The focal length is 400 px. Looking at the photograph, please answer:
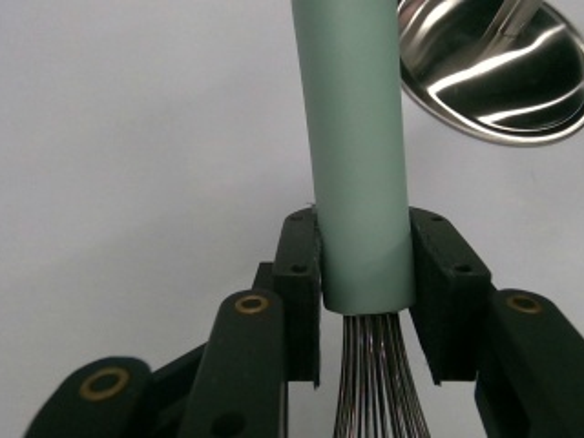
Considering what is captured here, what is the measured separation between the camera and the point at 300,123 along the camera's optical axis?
216mm

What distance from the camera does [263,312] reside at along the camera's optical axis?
7.0 cm

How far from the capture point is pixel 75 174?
0.194 m

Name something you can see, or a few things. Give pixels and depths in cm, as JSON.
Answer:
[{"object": "whisk", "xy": [362, 181], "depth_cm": 8.1}]

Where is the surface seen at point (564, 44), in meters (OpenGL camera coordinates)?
(0.181, 0.116, -0.248)

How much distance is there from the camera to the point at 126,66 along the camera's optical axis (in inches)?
8.75

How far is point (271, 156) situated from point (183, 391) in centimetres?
15.2

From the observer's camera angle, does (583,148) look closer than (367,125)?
No

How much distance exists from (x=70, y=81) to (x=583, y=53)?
1.035 feet

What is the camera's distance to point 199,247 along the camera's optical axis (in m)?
0.183

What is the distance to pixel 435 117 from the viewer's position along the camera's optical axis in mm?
225

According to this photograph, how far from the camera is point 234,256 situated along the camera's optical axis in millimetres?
182

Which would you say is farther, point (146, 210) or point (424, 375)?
point (146, 210)

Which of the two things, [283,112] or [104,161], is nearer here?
[104,161]

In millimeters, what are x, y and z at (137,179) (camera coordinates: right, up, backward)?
(-73, 19, -195)

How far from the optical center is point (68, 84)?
0.214 metres

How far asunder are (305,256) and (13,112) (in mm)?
197

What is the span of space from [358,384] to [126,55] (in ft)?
0.710
